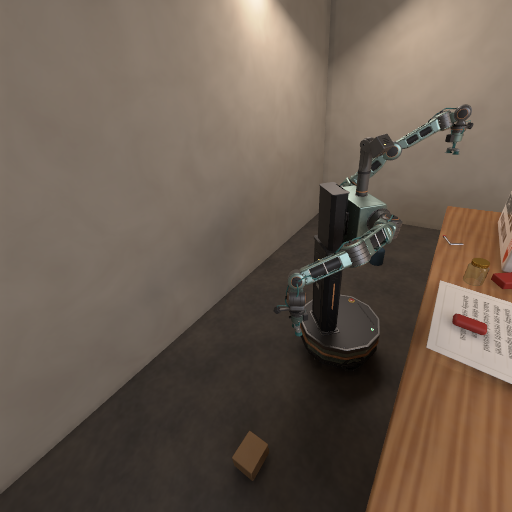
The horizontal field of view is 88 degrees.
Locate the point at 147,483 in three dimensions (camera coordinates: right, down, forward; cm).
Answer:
(-58.1, 121.9, 141.9)

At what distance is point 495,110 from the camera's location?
8.565ft

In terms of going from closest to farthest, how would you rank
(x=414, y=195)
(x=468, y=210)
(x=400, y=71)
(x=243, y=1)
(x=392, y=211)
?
(x=243, y=1), (x=468, y=210), (x=400, y=71), (x=414, y=195), (x=392, y=211)

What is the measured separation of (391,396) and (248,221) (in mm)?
1855

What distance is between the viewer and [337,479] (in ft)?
4.472

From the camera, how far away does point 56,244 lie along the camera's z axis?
1360 millimetres

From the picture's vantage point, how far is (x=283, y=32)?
2.406 metres

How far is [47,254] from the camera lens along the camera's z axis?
133.9 cm

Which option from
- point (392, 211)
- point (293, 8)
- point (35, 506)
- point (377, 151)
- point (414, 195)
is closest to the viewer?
point (377, 151)

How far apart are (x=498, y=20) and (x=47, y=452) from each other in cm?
476.3

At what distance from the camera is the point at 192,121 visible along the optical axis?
184.7 cm

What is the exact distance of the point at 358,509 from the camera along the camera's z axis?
49.65 inches

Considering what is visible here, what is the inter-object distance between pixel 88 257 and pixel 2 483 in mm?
1292

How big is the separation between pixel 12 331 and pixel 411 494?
174.6 centimetres

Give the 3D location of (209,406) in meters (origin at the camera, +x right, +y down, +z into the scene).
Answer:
(-0.305, 0.988, 1.739)

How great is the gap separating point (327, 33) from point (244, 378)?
12.242ft

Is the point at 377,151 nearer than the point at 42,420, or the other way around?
the point at 377,151

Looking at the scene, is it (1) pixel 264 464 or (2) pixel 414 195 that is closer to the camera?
(1) pixel 264 464

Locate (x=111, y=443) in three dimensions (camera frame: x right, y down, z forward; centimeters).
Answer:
(-87.4, 113.4, 160.1)

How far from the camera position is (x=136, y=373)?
1.995 metres

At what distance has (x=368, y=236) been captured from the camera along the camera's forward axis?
43.09 inches

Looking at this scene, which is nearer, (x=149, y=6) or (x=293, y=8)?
(x=149, y=6)

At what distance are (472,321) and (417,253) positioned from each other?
2.115 m
